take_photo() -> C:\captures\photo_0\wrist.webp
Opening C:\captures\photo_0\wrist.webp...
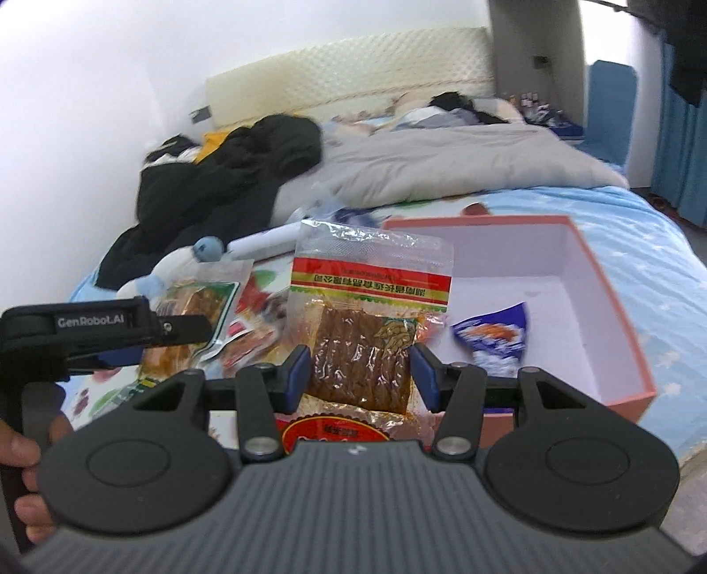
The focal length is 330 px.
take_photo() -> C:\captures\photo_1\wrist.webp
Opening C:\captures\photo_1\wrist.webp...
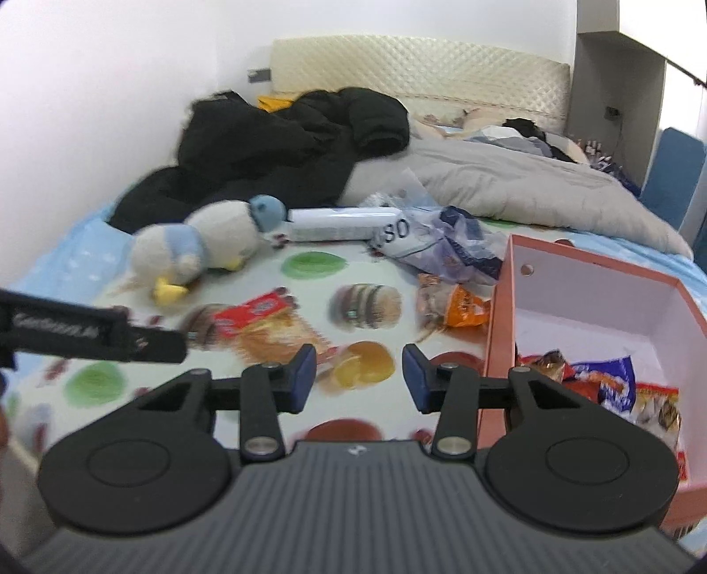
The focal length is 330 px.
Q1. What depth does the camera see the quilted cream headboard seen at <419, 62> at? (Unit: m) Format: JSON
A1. {"value_m": 1.553}

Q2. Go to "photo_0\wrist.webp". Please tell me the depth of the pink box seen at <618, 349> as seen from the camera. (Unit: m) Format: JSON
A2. {"value_m": 0.263}

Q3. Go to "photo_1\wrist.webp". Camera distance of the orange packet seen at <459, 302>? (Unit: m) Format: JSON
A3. {"value_m": 0.417}

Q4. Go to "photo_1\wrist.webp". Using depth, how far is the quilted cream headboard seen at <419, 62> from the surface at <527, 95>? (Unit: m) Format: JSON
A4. {"value_m": 0.656}

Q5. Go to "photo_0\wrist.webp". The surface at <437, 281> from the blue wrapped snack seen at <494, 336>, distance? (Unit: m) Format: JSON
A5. {"value_m": 0.291}

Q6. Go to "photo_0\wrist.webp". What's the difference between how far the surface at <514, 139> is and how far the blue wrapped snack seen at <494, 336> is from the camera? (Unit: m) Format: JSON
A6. {"value_m": 0.535}

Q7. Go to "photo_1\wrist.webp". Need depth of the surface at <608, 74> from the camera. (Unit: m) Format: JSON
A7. {"value_m": 1.294}

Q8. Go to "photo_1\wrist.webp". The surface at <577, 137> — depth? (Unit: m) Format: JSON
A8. {"value_m": 1.582}

